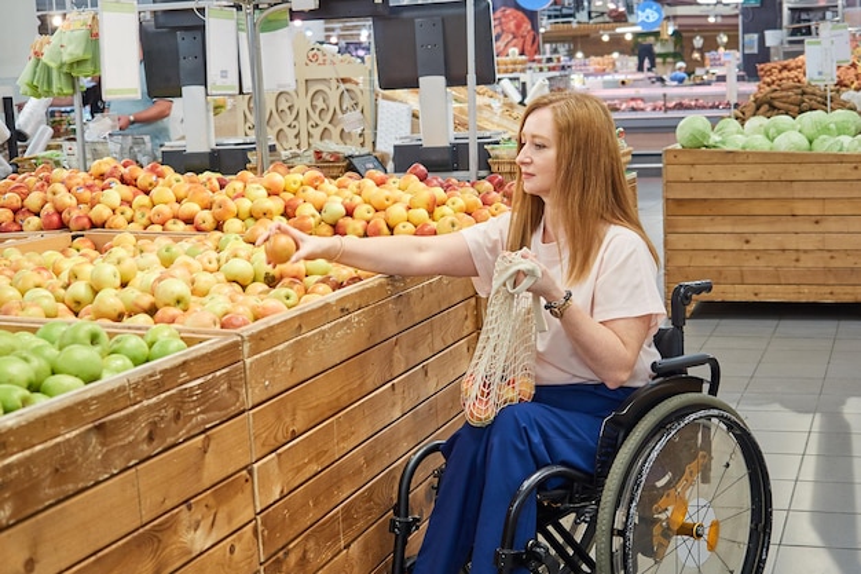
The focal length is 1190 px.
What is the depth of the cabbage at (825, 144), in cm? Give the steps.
Edges: (811, 144), (843, 144)
Real size ≈ 17.9 cm
Size in pixels = 843 - 811 = 32 px
Depth = focal length * real size / size in pixels = 1190 * 17.9 / 32 = 665.7 cm
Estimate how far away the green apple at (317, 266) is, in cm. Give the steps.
Edges: (305, 269), (332, 265)
Real size ≈ 7.4 cm
Size in pixels = sqrt((332 - 305)^2 + (269 - 265)^2) = 27 px
Depth = focal length * real size / size in pixels = 1190 * 7.4 / 27 = 326.1 cm
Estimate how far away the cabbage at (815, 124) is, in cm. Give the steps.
Edges: (798, 130), (832, 119)
Real size ≈ 21.1 cm
Size in pixels = sqrt((832 - 798)^2 + (130 - 119)^2) = 36 px
Depth = focal length * real size / size in pixels = 1190 * 21.1 / 36 = 697.5 cm
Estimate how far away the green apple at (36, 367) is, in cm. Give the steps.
Edges: (20, 350), (38, 390)
Real size ≈ 8.2 cm
Size in pixels = sqrt((38 - 20)^2 + (390 - 350)^2) = 44 px
Depth = focal length * real size / size in pixels = 1190 * 8.2 / 44 = 221.8 cm
